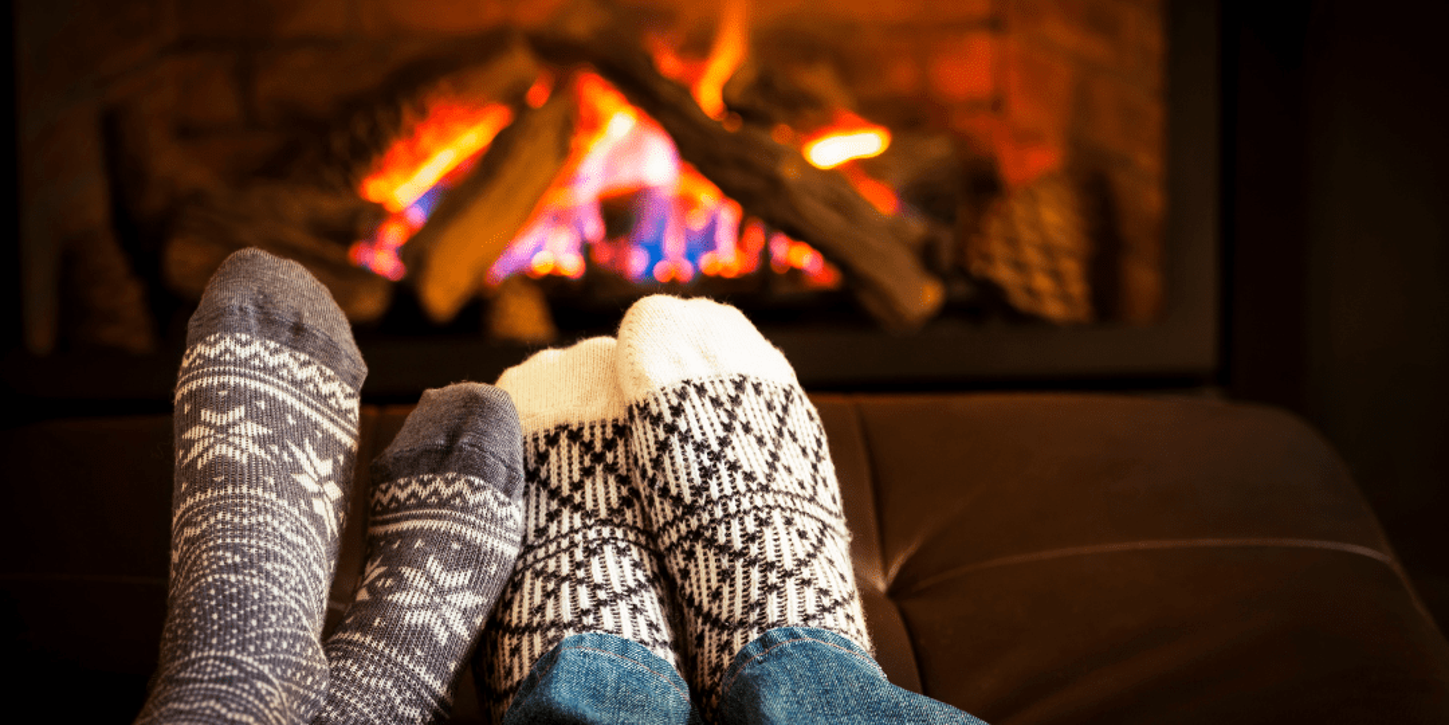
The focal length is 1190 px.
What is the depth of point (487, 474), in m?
0.678
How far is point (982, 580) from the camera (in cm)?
71.2
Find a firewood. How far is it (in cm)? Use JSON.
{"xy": [489, 210], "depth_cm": 109.7}
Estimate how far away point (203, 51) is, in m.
1.221
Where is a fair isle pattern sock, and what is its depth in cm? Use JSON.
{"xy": [735, 482], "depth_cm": 69.2}
